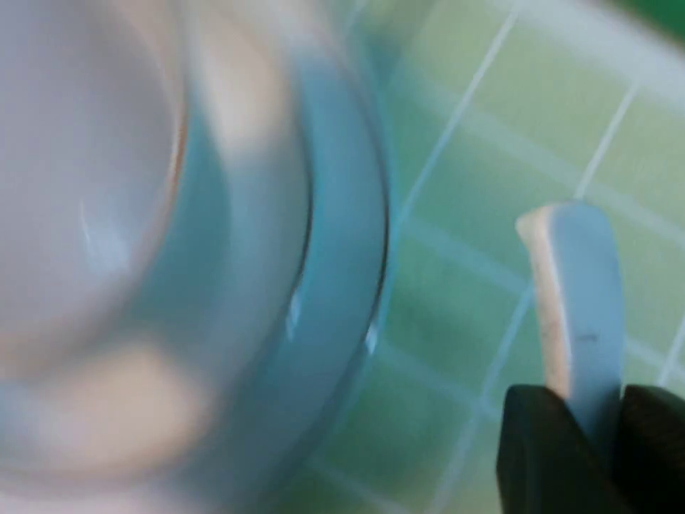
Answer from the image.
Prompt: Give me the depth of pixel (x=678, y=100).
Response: 8.8 inches

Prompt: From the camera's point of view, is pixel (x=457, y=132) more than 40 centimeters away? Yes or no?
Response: no

